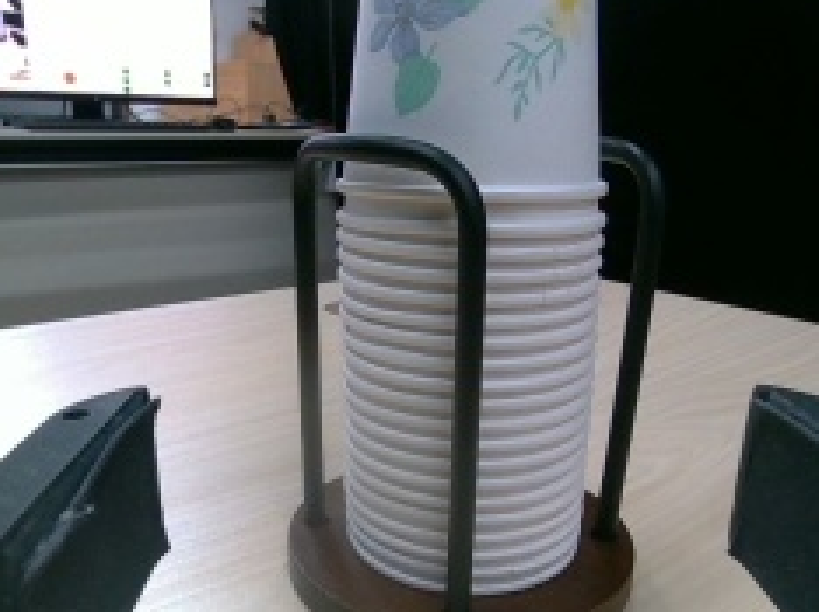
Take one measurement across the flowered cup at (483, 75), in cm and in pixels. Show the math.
Real size ~ 5.8 cm
Endpoints: (355, 75), (596, 75)
Apparent size = 596 - 355 = 241 px
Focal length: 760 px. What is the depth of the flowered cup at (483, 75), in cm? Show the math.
Distance = focal length * real size / apparent size = 760 * 5.8 / 241 = 18.3 cm
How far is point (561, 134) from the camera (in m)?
0.18
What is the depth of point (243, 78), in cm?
290.9
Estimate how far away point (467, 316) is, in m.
0.17
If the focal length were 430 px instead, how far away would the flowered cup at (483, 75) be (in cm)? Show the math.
Distance = focal length * real size / apparent size = 430 * 5.8 / 241 = 10.3 cm
